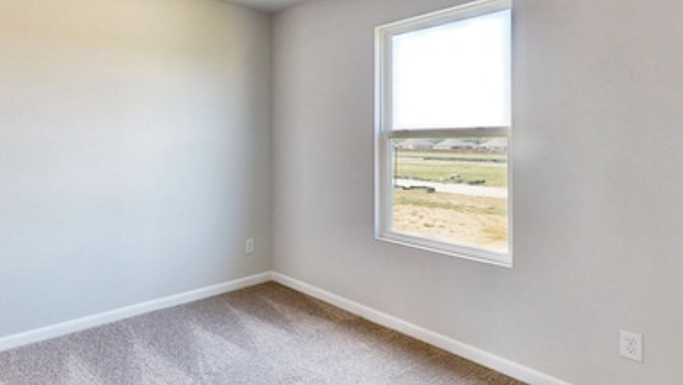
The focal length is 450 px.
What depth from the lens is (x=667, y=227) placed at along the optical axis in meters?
2.16

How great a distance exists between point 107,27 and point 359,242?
89.5 inches

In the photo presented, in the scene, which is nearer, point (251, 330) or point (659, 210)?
point (659, 210)

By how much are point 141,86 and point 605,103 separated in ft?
8.70

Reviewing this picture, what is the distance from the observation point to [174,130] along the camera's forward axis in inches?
124

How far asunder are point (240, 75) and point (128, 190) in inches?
51.7

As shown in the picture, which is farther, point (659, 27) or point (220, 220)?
point (220, 220)

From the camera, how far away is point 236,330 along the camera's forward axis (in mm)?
2937

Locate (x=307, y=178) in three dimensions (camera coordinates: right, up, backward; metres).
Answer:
(-0.30, 0.13, -3.62)

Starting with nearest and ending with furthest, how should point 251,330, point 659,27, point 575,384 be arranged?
point 659,27
point 575,384
point 251,330

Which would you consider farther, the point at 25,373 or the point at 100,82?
the point at 100,82

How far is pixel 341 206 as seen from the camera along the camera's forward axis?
3.41 meters

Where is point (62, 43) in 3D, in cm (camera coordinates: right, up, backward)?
(-174, 93, -246)

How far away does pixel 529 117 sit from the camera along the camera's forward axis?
2.46m

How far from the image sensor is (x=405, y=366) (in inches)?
105

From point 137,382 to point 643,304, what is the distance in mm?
2336

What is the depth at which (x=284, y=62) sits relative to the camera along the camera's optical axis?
3.67 metres

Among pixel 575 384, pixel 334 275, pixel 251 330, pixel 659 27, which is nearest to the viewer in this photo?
pixel 659 27

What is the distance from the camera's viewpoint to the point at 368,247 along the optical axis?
10.7 feet

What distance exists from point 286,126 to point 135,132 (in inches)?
49.7

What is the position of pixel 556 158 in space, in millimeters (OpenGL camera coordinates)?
(992, 183, -2409)

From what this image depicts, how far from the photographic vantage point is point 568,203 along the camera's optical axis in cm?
240

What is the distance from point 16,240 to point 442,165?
8.56 ft
